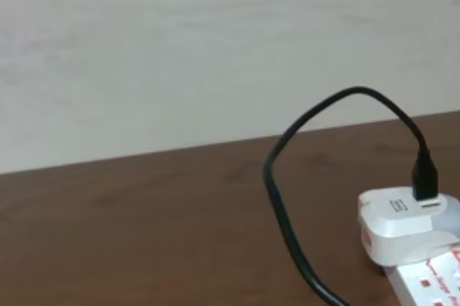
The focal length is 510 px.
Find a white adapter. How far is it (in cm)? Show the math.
Pixel: (410, 229)
Opposite edges: (408, 187), (417, 260)
Apparent size = √((417 - 408)² + (260 - 187)²) = 74 px
Physical size ≈ 5.3 cm
Depth = focal length · physical size / apparent size = 510 · 5.3 / 74 = 36.5 cm
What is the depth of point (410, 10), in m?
0.56
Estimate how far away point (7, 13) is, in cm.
51.9
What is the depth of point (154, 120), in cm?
59.2
